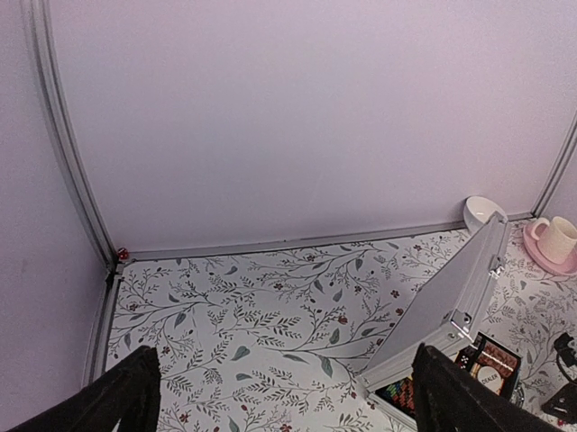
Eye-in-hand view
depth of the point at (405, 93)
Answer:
18.6 in
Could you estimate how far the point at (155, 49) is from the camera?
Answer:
14.3 in
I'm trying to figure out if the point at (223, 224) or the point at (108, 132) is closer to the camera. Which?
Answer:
The point at (108, 132)
